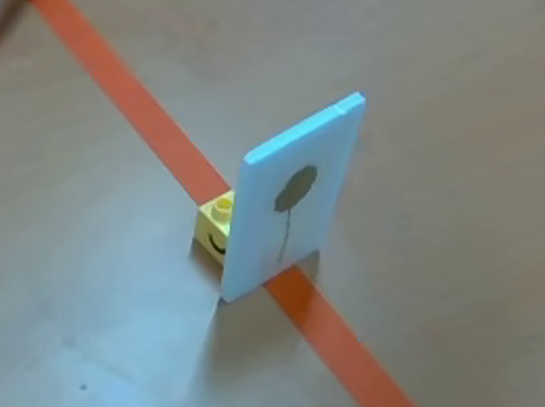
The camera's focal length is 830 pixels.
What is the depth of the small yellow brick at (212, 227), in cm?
34.9
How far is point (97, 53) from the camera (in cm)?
40.4
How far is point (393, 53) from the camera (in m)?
0.424
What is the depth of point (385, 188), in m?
0.376
